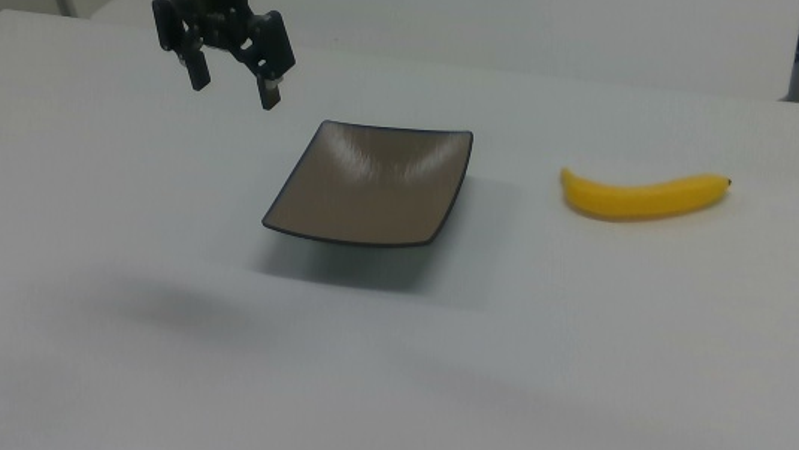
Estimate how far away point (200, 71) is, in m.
0.93
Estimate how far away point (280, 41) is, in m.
0.84
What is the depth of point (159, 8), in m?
0.89
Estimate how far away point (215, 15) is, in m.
0.85
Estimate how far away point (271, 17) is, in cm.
83.3
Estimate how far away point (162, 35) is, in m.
0.91
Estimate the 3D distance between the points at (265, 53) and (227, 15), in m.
0.05
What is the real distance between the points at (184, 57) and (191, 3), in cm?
10.6
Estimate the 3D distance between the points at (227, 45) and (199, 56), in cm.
8.1
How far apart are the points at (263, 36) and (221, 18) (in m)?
0.05
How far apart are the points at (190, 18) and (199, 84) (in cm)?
8.8
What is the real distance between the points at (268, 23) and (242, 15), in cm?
3.1
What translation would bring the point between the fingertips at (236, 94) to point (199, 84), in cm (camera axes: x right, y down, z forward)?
-4.1, -1.1, 1.5
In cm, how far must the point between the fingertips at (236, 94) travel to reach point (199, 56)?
5.6
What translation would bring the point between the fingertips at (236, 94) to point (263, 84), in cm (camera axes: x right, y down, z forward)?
3.3, -1.0, -4.7
